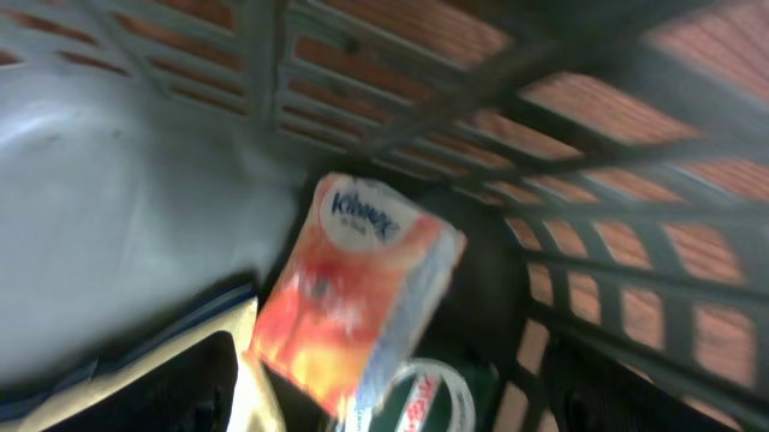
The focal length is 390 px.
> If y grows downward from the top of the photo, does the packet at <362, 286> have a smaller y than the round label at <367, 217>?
no
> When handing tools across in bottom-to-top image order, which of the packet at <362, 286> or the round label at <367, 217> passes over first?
the packet
